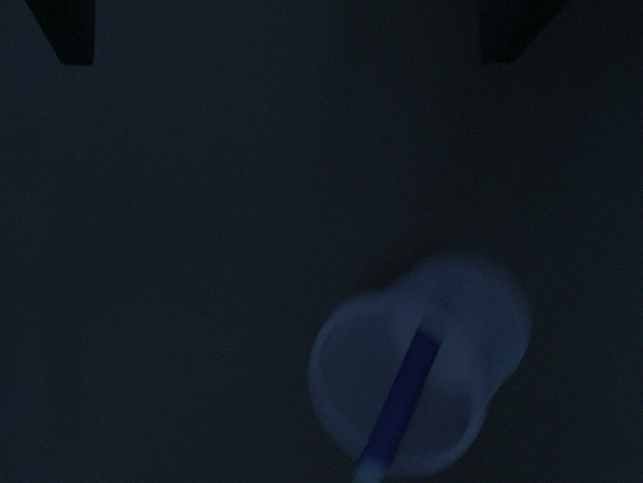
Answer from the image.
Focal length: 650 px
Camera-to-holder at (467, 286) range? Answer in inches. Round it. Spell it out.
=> fourteen inches
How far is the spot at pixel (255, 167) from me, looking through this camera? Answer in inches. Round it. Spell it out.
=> eighteen inches
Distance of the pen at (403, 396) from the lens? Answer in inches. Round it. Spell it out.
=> twelve inches
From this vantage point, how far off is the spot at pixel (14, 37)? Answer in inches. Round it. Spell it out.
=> twenty-one inches
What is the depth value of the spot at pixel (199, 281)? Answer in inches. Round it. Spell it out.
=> twenty inches
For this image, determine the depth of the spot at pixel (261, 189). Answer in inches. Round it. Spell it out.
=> eighteen inches
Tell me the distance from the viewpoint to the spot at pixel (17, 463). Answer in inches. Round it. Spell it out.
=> twenty-eight inches
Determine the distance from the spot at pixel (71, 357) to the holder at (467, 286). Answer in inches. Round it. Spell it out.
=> sixteen inches
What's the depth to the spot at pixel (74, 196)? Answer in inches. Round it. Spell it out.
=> twenty-two inches
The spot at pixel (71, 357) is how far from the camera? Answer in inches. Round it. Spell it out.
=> twenty-four inches
